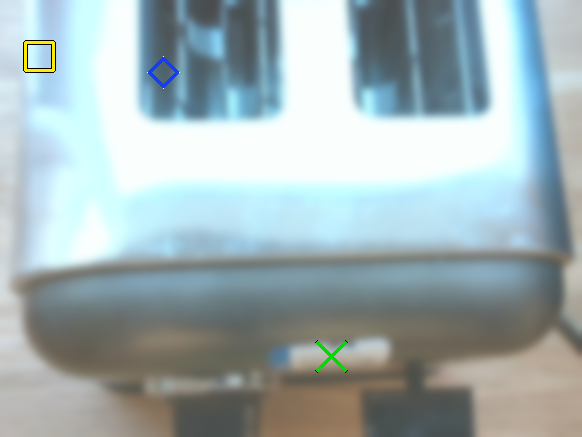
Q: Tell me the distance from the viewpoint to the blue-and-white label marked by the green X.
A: 17 cm
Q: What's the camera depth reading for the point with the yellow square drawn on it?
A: 18 cm
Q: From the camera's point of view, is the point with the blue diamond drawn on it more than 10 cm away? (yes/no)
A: Yes
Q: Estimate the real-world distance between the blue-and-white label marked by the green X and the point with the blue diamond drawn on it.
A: 10 cm
